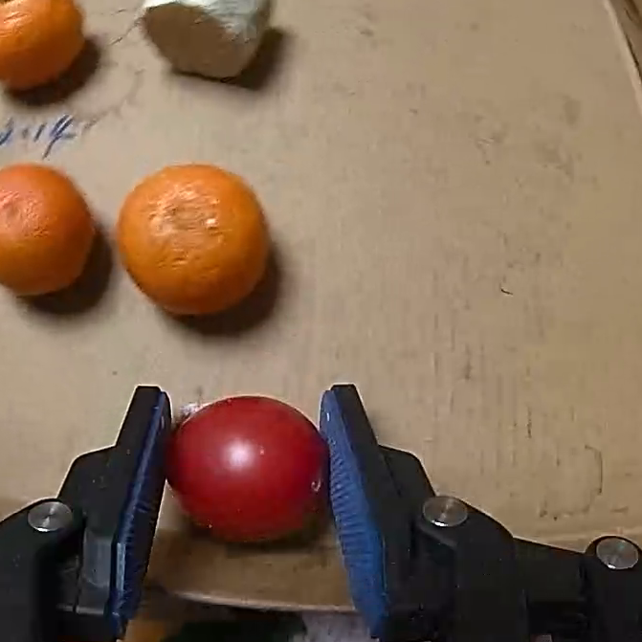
The mandarin near (190, 231) measures 0.03 metres across.
